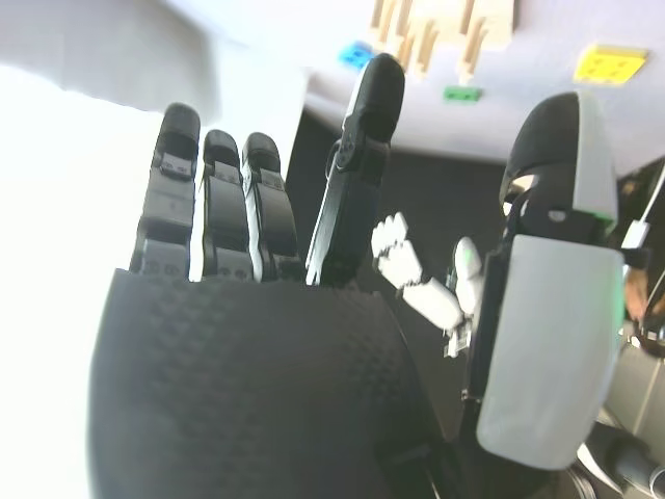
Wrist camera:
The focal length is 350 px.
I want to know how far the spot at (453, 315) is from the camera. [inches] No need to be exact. Estimated at 22 inches.
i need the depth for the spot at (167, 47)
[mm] It's roughly 426 millimeters from the lens.
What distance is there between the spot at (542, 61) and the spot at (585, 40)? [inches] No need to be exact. The distance is about 2 inches.
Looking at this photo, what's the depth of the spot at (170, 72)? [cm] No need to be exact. About 44 centimeters.
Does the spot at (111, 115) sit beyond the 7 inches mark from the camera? Yes
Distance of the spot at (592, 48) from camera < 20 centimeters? No
